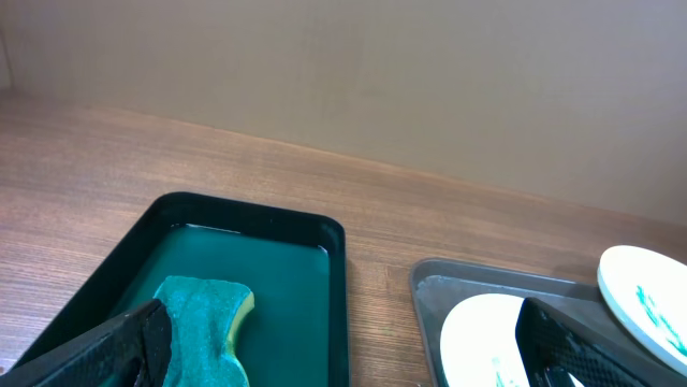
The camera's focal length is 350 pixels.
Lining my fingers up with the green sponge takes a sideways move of 97 mm to the left.
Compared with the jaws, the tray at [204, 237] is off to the left.
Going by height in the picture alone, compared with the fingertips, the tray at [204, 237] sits higher.
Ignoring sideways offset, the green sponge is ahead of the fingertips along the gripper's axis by 119 mm.
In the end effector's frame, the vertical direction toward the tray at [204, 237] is down.
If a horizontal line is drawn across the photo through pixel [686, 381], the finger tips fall above it.
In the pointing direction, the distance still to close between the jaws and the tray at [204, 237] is 225 mm.
